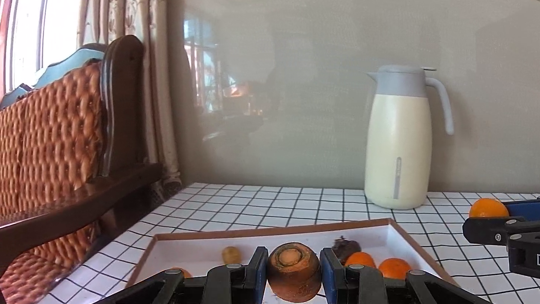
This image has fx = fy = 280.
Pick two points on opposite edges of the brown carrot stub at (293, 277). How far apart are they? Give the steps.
Real size ≈ 3.1 cm
Edges: (290, 242), (296, 302)
Size in the image = sqrt((296 - 290)^2 + (302 - 242)^2) = 60 px
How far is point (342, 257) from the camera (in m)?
0.334
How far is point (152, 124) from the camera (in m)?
0.642
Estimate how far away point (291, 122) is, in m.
0.641
